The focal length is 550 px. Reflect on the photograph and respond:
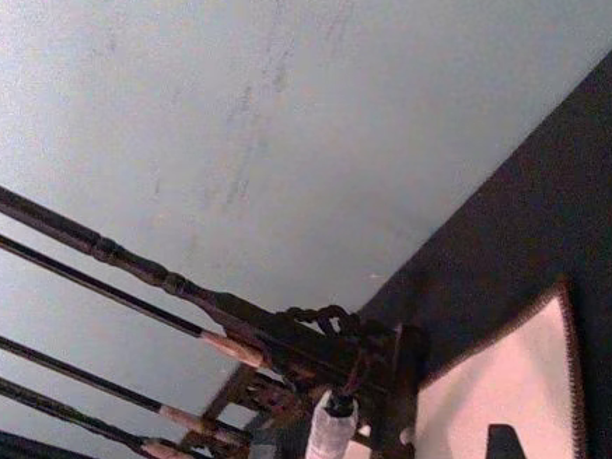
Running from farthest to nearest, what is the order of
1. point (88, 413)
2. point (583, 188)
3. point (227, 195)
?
point (88, 413) → point (227, 195) → point (583, 188)

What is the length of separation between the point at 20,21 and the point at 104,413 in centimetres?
67.6

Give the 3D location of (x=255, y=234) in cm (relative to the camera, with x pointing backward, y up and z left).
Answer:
(-51.6, -0.5, 4.5)

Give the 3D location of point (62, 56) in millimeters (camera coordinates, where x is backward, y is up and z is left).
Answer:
(-429, 125, 176)

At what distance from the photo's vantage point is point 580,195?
275 millimetres

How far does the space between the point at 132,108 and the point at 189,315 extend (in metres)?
0.269

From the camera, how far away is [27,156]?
0.512 metres

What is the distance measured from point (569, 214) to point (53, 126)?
0.407m

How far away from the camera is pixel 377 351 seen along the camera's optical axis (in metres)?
0.347

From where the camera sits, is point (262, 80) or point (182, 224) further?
point (182, 224)

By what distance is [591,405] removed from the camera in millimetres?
198

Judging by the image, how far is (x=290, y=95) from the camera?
40.4 centimetres

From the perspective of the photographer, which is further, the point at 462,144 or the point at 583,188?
the point at 462,144

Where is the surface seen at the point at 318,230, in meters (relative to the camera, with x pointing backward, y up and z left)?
(-0.494, -0.001, -0.012)

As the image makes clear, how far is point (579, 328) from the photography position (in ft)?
0.745

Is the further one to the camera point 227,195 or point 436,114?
point 227,195

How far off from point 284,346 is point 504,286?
0.429 feet

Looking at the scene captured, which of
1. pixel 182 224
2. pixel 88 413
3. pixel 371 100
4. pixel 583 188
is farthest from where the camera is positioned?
pixel 88 413

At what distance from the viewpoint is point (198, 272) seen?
0.579 m

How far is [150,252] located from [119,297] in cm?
26.1

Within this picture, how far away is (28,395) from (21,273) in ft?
0.751

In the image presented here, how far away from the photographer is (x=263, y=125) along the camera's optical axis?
0.428 metres

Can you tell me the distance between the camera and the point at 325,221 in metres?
0.484
